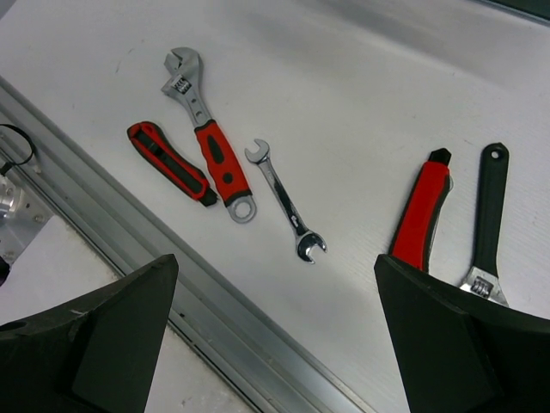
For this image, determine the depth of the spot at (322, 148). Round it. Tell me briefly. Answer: In camera coordinates, the spot at (322, 148) has a depth of 38 centimetres.
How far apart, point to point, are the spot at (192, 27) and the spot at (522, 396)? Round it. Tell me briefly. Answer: The 3D distance between the spot at (192, 27) and the spot at (522, 396) comes to 51 centimetres.
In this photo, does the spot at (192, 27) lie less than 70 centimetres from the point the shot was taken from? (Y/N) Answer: Y
